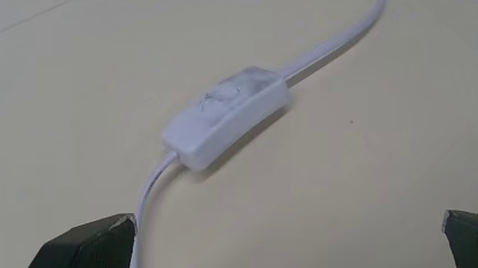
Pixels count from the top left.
the small white oblong plastic switch physical width	2.3 cm
the small white oblong plastic switch depth (from camera)	18.8 cm
approx. length of the small white oblong plastic switch	5.8 cm
